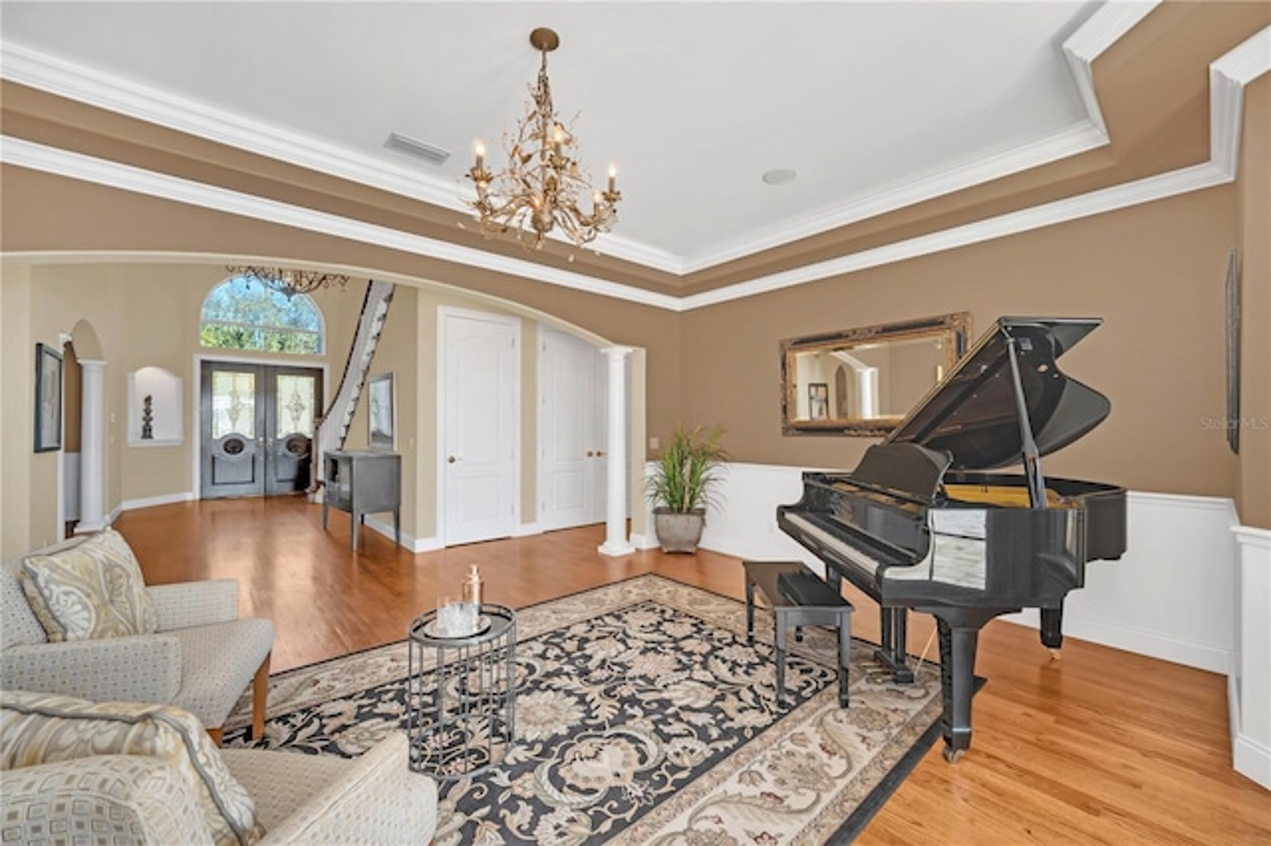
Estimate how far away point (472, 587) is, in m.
2.16
